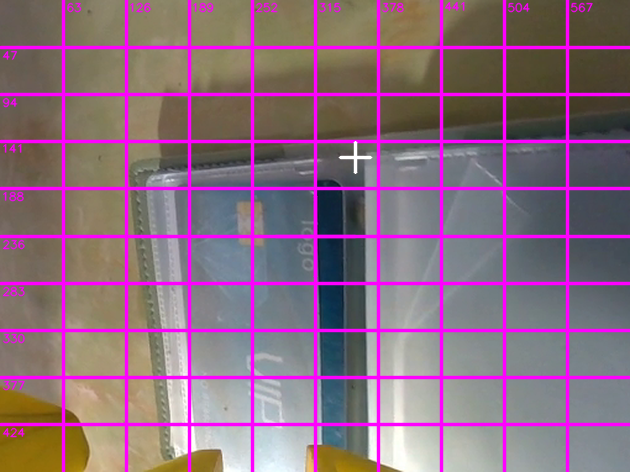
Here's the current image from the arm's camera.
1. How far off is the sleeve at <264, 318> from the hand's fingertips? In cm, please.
4.0
